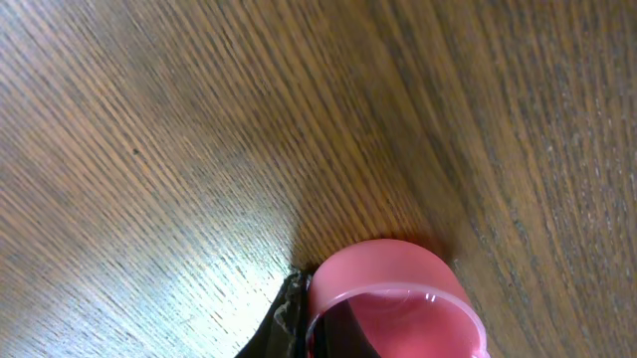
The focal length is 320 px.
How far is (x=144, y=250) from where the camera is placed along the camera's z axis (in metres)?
0.094

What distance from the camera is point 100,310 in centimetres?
10.4

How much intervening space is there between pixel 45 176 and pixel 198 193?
4.0 cm

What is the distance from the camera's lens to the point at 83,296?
10.1cm

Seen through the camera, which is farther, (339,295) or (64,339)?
(64,339)

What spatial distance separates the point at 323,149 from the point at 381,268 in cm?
3.3

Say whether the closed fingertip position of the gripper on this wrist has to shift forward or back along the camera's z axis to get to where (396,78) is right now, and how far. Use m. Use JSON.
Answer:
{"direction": "back", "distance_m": 0.021}

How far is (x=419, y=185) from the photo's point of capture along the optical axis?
8.6 centimetres

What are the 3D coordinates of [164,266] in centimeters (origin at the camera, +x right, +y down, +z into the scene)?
(-4.6, 2.6, 9.6)

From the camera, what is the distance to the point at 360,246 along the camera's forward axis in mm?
90

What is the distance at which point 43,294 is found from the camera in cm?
10.1

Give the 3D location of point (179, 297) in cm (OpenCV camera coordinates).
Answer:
(-4.4, 3.8, 10.2)

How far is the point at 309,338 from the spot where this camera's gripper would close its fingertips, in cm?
2.7

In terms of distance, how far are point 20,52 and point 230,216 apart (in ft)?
0.196

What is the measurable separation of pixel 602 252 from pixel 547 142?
0.044 meters

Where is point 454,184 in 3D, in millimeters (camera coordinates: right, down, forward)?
(36, 1, 86)

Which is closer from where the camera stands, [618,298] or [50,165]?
[50,165]

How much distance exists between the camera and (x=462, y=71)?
74mm

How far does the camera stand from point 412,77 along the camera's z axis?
0.075m

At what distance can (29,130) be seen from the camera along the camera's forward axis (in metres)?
0.079

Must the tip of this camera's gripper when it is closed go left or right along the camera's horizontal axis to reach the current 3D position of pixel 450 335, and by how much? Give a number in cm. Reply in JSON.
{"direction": "right", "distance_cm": 3.8}

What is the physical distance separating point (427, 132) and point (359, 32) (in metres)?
0.029

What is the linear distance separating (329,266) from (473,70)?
0.198ft

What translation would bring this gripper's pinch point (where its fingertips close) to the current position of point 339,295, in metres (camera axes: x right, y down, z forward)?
(0.006, -0.007, -0.020)

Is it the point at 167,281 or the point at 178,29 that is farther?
the point at 167,281
